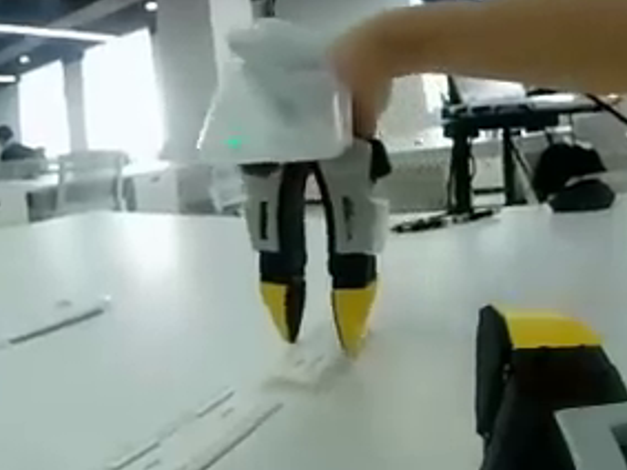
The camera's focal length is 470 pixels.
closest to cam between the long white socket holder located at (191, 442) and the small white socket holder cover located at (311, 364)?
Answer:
the long white socket holder
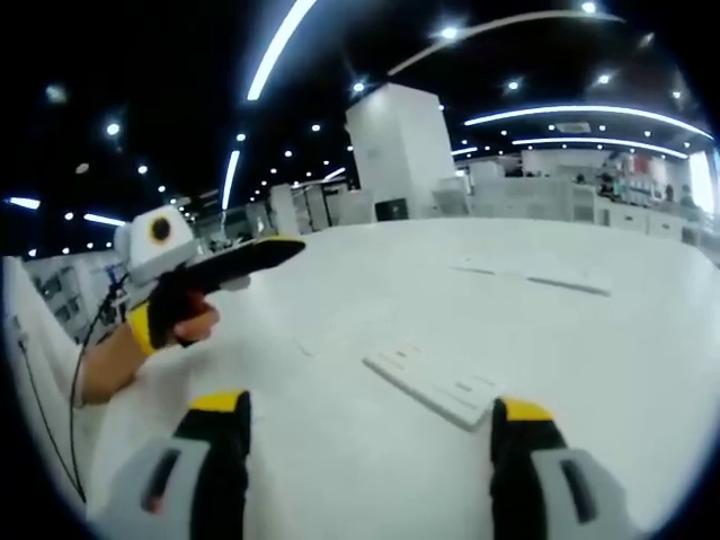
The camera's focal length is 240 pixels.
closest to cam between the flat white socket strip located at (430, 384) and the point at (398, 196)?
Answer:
the flat white socket strip located at (430, 384)
